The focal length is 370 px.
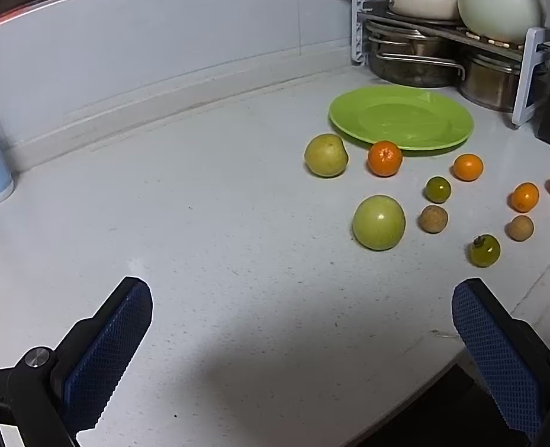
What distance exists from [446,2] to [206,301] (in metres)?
0.62

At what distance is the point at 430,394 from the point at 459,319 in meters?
0.18

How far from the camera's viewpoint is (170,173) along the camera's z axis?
0.46m

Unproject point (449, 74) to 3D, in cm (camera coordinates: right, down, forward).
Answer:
(33.9, -28.4, 60.9)

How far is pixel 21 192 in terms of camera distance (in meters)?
0.46

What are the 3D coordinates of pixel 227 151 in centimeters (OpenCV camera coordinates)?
(-6.6, -9.7, 49.0)

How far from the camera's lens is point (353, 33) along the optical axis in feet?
2.23

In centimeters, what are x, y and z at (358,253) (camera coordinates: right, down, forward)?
(7.7, 2.8, 33.2)

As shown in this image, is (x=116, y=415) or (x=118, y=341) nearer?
(x=118, y=341)

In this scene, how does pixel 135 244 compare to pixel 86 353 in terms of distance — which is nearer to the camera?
pixel 86 353

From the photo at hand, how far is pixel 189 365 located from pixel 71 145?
1.498 feet

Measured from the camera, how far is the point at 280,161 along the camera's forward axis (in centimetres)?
46.2

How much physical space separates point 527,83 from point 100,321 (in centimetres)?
58.3

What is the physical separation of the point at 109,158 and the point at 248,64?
0.31m

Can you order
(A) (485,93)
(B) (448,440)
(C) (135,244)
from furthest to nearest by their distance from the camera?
(A) (485,93) > (C) (135,244) > (B) (448,440)

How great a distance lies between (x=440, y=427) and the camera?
0.21 metres

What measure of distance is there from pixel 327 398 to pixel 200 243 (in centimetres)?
19.7

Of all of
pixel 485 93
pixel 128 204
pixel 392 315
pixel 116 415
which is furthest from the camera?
pixel 485 93

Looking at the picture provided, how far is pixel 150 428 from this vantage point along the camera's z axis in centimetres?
22.1

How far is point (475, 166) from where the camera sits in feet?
1.24

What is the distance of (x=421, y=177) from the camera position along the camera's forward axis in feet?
1.35

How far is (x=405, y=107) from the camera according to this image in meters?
0.55
